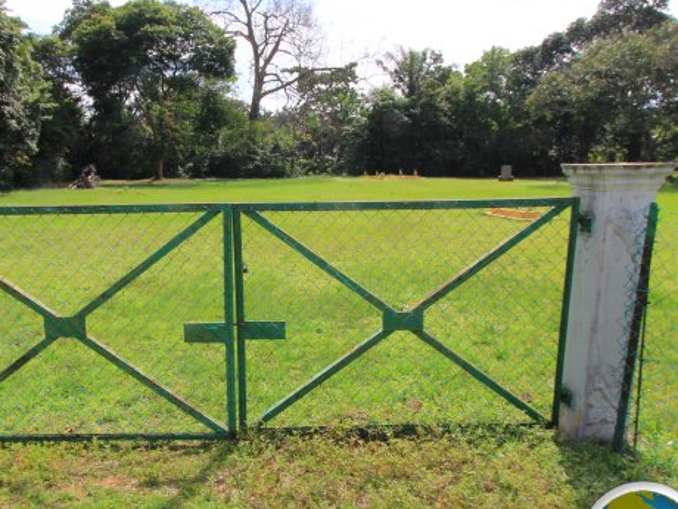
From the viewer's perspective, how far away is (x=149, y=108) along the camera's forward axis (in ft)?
95.8

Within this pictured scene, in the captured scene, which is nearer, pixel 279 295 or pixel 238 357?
pixel 238 357

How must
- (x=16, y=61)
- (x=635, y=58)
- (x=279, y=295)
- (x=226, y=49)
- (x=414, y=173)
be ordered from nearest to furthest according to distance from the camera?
(x=279, y=295)
(x=16, y=61)
(x=635, y=58)
(x=226, y=49)
(x=414, y=173)

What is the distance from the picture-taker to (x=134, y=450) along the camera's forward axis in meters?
3.01

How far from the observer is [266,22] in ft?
117

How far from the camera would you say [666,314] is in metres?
5.72

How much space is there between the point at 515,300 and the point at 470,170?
111ft

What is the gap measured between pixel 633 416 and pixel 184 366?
313 centimetres

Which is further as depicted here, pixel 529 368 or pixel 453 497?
pixel 529 368

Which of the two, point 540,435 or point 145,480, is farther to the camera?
point 540,435

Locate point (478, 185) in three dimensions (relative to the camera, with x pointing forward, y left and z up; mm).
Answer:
(27090, -6500, 3365)

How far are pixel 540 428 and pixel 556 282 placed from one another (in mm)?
3686

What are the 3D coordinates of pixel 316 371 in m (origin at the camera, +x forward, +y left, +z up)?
(4.21, 0.21, -0.92)

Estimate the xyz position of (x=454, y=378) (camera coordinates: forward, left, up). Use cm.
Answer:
(415, -83, -93)

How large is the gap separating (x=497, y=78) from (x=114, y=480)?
1595 inches

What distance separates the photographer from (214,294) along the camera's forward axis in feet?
20.0

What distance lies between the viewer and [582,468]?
3.11 m

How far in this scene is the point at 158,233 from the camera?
9.86 metres

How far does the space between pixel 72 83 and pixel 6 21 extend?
999 centimetres

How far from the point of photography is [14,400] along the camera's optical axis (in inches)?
136

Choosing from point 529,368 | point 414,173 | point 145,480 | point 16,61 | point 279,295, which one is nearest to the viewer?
point 145,480

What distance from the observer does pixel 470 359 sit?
4.53m

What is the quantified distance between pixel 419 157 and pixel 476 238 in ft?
98.0
